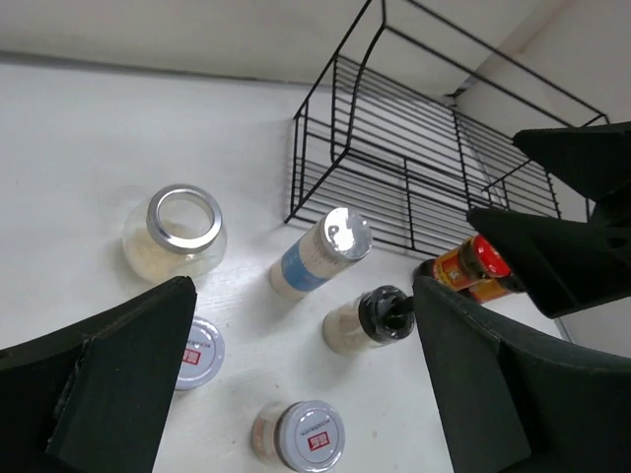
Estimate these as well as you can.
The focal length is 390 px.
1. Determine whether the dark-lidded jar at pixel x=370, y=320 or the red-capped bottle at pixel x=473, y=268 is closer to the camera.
The dark-lidded jar
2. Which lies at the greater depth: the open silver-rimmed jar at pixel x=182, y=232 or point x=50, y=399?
The open silver-rimmed jar at pixel x=182, y=232
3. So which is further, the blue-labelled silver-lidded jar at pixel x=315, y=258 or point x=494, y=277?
Point x=494, y=277
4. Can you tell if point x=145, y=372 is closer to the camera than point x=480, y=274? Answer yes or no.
Yes
